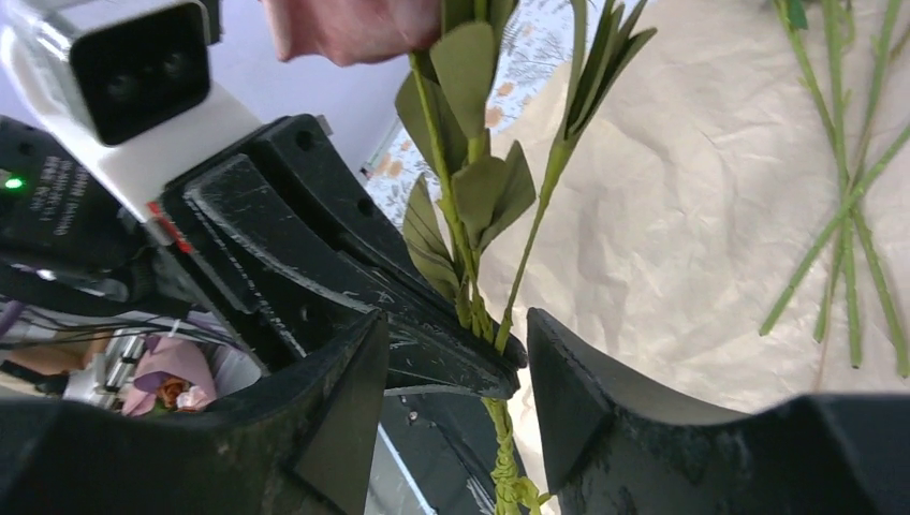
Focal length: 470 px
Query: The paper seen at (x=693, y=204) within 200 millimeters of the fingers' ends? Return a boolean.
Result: false
